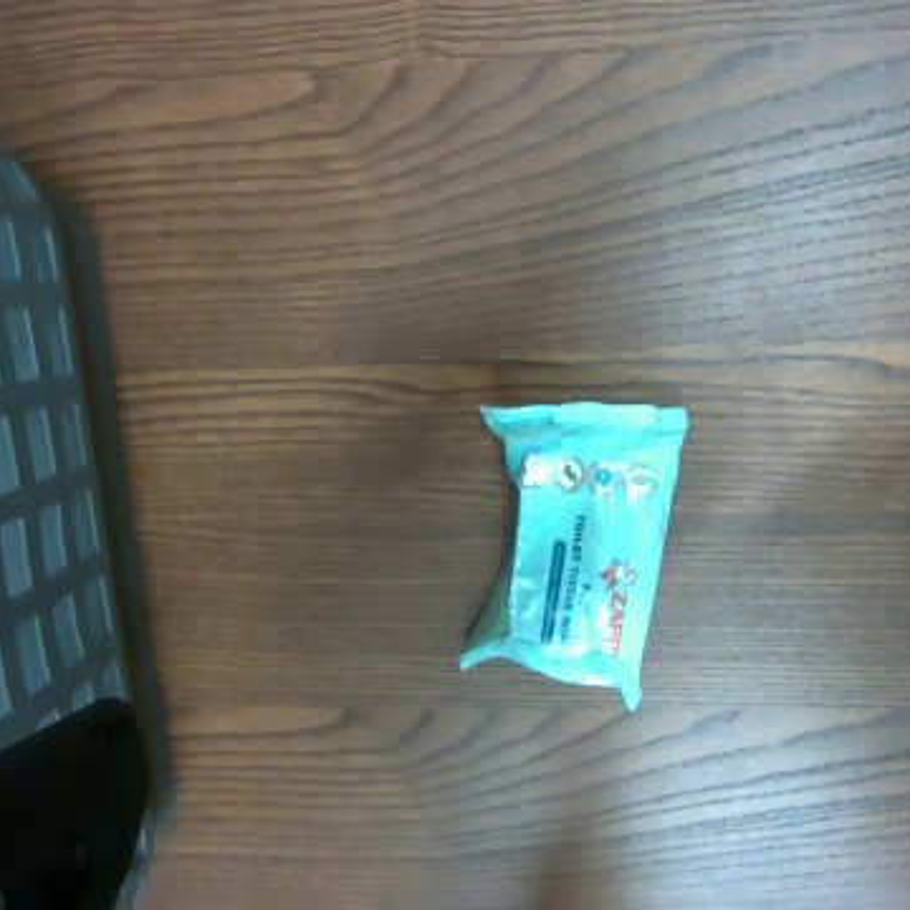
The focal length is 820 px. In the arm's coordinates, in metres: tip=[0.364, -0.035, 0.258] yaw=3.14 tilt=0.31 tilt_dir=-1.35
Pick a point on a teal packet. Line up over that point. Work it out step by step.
Teal packet: at (592, 453)
Where the gripper would land: (608, 444)
Gap right in the picture ≈ -0.006 m
Gap up in the picture ≈ -0.004 m
Picture right, in the arm's axes = (cos(yaw), sin(yaw)) = (cos(3.14), sin(3.14)) = (-1.000, 0.002)
Picture up, in the arm's axes = (-sin(yaw), cos(yaw)) = (-0.002, -1.000)
Move = gap right × picture right + gap up × picture up = -0.006 × (-1.000, 0.002) + (-0.004) × (-0.002, -1.000) = (0.006, 0.004) m
Goal = tip + move = (0.364, -0.035) + (0.006, 0.004) = (0.370, -0.031) m
Distance to move = √(0.006² + 0.004²) = 0.007 m
Lined up before the move (within 0.02 m)? 0.007 < 0.02, so yes
